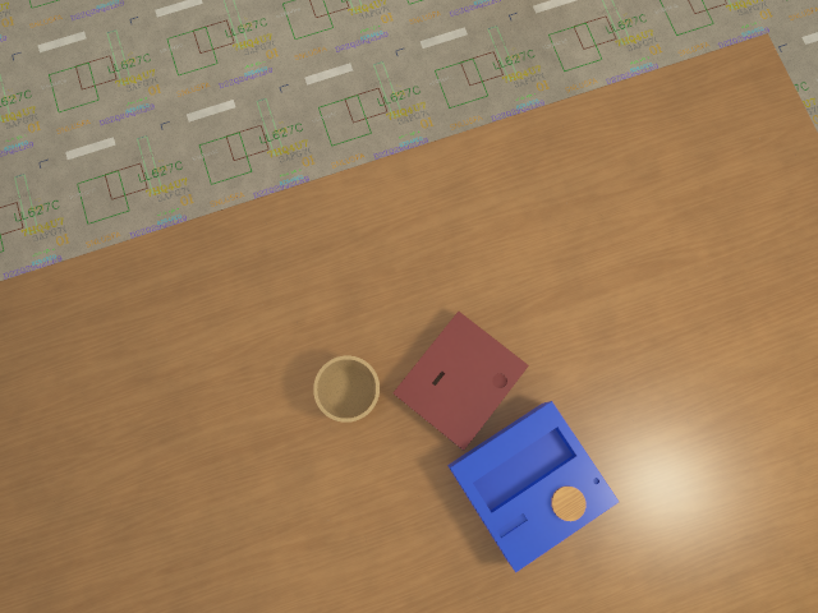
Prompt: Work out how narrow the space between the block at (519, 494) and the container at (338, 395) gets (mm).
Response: About 125 mm

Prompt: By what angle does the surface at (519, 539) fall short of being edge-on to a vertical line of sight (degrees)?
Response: About 90°

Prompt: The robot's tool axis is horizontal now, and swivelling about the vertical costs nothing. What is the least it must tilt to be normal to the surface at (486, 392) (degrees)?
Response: About 89°

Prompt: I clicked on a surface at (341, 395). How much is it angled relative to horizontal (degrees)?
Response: About 0°

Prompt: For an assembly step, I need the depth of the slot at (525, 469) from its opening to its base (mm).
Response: About 22 mm

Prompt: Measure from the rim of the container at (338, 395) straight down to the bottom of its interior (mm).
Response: About 51 mm

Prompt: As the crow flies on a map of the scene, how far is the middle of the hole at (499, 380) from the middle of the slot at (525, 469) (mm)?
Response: About 118 mm

